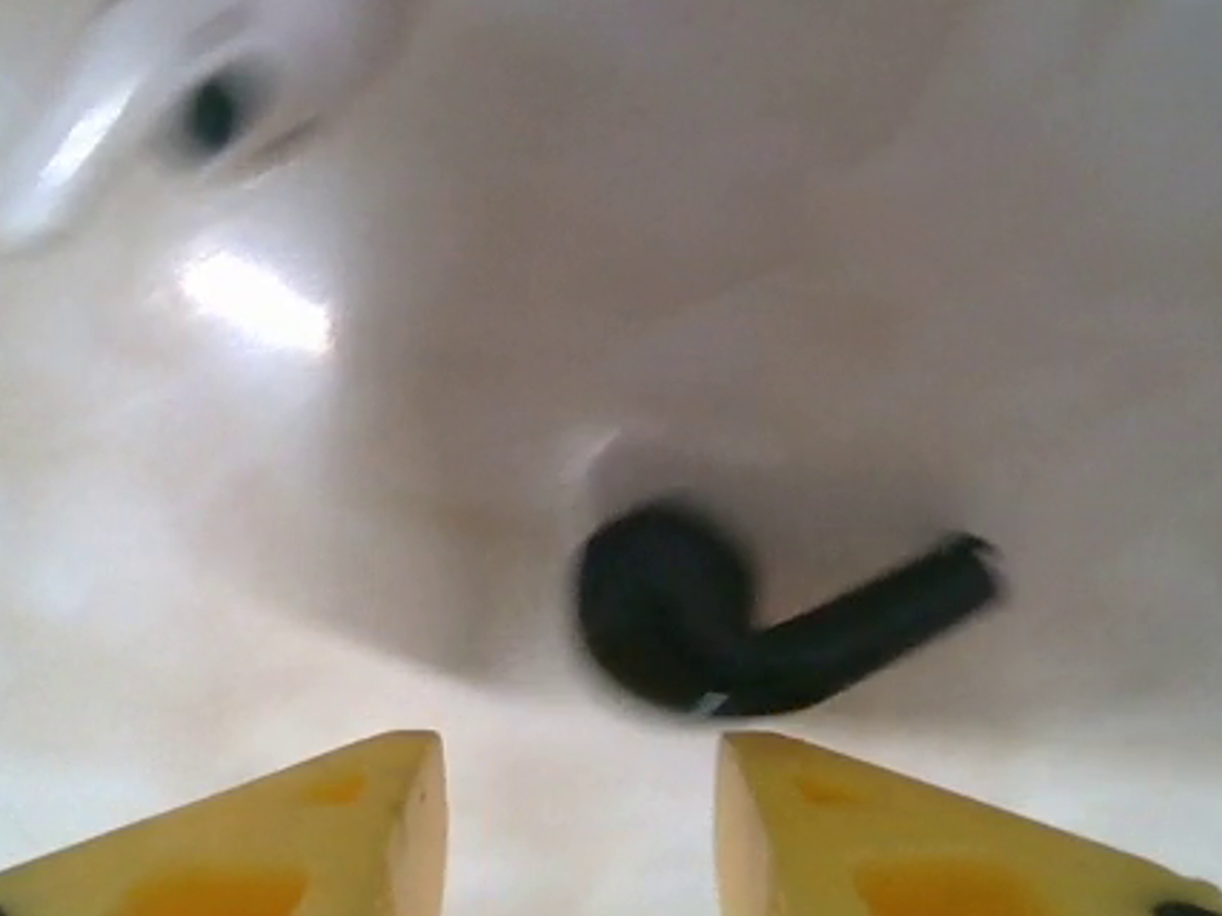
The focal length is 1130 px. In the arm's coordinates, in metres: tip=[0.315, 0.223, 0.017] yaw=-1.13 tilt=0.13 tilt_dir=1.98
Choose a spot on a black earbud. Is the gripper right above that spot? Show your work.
Black earbud: at (668, 591)
Going straight down, the gripper lands at: (595, 708)
Error right in the image ≈ 0.005 m
Error up in the image ≈ 0.016 m
Image right, in the arm's axes = (cos(yaw), sin(yaw)) = (cos(-1.13), sin(-1.13)) = (0.427, -0.904)
Image up, in the arm's axes = (-sin(yaw), cos(yaw)) = (0.904, 0.427)
Move = error right · image right + error up · image up = 0.005 · (0.427, -0.904) + 0.016 · (0.904, 0.427) = (0.017, 0.002) m
New position = tip + move = (0.315, 0.223) + (0.017, 0.002) = (0.332, 0.225) m
Distance to move = √(0.017² + 0.002²) = 0.017 m
Lined up (within 0.02 m)? 0.017 < 0.02, so yes
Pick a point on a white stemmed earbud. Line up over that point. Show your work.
White stemmed earbud: at (247, 41)
Going straight down, the gripper lands at: (595, 708)
Error right in the image ≈ -0.019 m
Error up in the image ≈ 0.061 m
Image right, in the arm's axes = (cos(yaw), sin(yaw)) = (cos(-1.13), sin(-1.13)) = (0.427, -0.904)
Image up, in the arm's axes = (-sin(yaw), cos(yaw)) = (0.904, 0.427)
Move = error right · image right + error up · image up = -0.019 · (0.427, -0.904) + 0.061 · (0.904, 0.427) = (0.047, 0.043) m
New position = tip + move = (0.315, 0.223) + (0.047, 0.043) = (0.362, 0.266) m
Distance to move = √(0.047² + 0.043²) = 0.064 m
Lined up to begin with (within 0.02 m)? 0.064 ≥ 0.02, so no
